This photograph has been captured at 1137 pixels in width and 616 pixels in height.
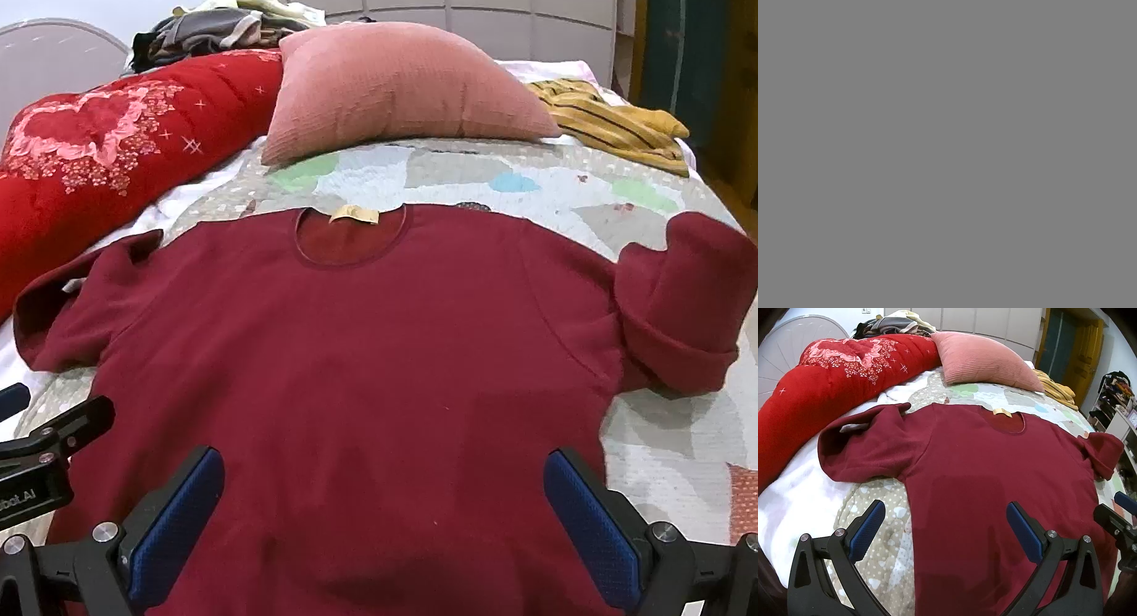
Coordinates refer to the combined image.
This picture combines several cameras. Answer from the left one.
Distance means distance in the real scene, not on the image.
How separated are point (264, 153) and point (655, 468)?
51.1 centimetres

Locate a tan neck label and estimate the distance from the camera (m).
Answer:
(353, 213), 0.356 m

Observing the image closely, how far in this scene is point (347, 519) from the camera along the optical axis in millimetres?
154

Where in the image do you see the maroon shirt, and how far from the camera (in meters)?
(350,372), 0.226 meters

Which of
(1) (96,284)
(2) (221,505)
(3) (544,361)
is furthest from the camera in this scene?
(1) (96,284)

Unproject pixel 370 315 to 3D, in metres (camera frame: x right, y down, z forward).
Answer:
(-0.006, 0.006, 0.260)

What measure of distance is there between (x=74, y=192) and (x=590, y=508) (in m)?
0.56

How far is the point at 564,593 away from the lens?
113mm

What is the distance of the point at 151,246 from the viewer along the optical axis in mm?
360

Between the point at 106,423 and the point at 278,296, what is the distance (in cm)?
16.7

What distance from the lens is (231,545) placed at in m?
0.14

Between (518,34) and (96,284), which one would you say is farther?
(518,34)

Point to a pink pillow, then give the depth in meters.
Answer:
(406, 88), 0.439 meters

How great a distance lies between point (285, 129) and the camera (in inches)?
17.32

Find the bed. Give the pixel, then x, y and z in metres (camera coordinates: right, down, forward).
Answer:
[683, 199], at (0.400, -0.153, 0.367)

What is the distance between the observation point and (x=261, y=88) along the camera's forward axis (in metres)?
0.58

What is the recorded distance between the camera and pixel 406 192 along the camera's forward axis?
40.3cm

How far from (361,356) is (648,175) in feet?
1.64

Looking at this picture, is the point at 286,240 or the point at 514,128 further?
the point at 514,128

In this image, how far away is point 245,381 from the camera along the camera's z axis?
0.23 metres

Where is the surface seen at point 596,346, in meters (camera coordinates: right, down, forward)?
(0.138, 0.022, 0.212)
